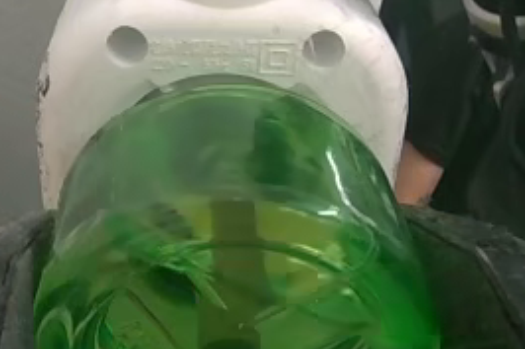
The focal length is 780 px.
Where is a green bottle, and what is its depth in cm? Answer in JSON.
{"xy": [235, 326], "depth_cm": 8.0}
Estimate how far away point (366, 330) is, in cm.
7.8
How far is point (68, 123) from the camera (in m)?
0.10
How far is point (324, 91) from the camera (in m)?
0.10
